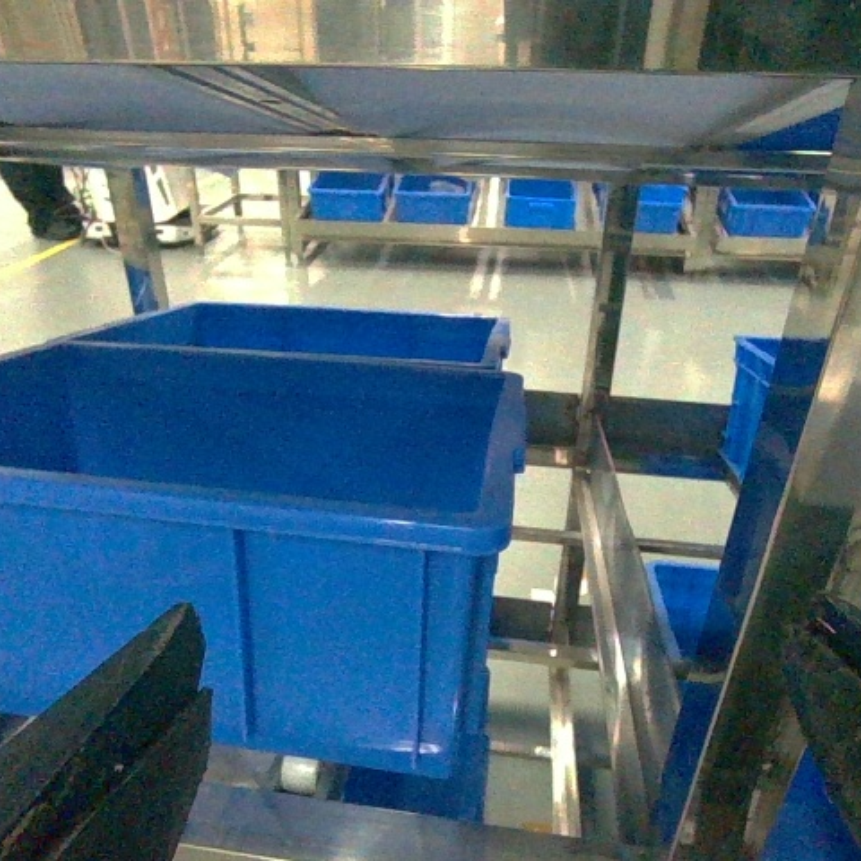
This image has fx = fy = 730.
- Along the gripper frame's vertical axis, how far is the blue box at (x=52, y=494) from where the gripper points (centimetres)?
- down: 13.8 centimetres
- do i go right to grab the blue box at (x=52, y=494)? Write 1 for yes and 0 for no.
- 0
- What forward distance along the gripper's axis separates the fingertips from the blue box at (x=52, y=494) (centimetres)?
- 23.2 centimetres
